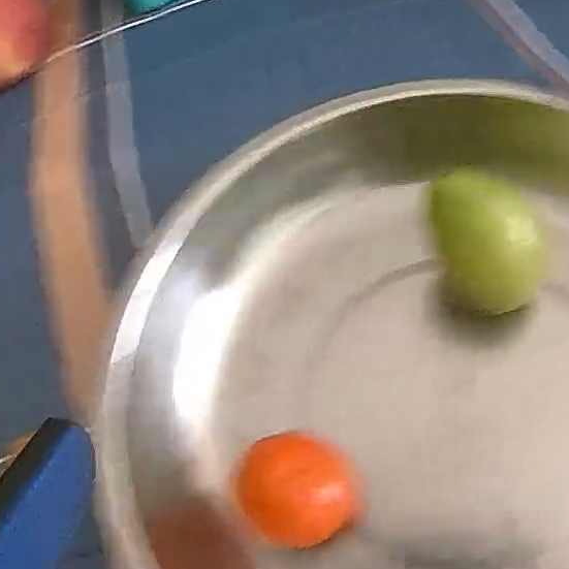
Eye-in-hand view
Would pulling the green pear-like fruit at (485, 241) to the left bring it closer to the centre of the photo?
Answer: yes
Using only one horizontal arrow key, which one, right or left, walks a crosshair from the green pear-like fruit at (485, 241) onto the small orange at (296, 488)?
Answer: left
